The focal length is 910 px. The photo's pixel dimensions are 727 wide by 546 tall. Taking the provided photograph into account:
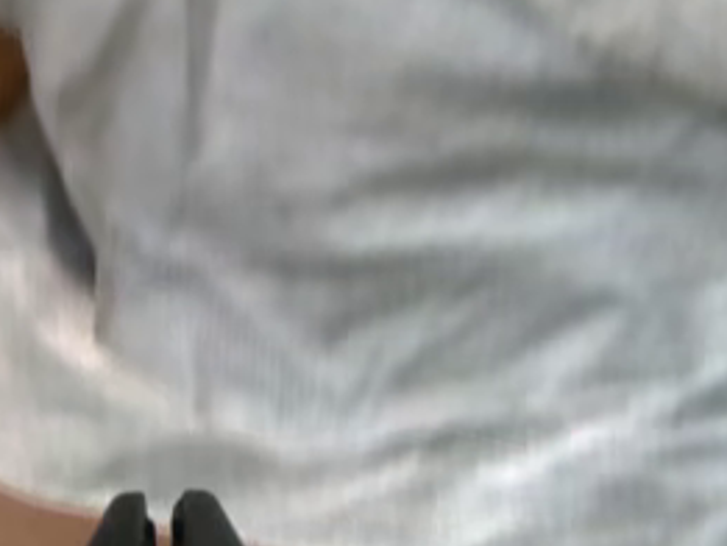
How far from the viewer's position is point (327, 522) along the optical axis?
21.4 centimetres

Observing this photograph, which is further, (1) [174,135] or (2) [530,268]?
(2) [530,268]

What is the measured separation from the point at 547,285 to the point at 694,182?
0.042 meters

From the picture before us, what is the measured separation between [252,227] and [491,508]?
88mm

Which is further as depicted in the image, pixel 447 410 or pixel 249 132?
pixel 447 410

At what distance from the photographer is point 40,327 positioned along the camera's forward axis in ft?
0.600

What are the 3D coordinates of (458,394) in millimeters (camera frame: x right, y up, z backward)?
(20, -27, -210)

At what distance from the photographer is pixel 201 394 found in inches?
7.98

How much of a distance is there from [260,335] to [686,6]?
0.380 feet

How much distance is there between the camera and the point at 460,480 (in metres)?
0.217

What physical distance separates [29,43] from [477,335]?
0.373ft

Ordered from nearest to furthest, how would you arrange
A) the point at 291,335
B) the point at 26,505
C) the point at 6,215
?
1. the point at 6,215
2. the point at 291,335
3. the point at 26,505

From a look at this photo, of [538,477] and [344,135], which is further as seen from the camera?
[538,477]

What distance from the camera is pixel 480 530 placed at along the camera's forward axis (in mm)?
222

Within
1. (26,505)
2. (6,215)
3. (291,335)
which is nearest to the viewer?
(6,215)

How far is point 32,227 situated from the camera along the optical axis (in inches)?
6.94

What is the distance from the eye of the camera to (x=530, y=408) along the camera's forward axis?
214 millimetres

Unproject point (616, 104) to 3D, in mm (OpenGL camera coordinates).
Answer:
(54, 37, -212)

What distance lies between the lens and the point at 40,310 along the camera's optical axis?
18.2cm

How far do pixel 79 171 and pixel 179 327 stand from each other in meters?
0.040

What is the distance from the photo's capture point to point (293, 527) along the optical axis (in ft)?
0.698

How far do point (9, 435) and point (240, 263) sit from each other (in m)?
0.063

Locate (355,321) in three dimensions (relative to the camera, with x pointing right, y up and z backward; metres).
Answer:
(-0.003, -0.010, -0.201)
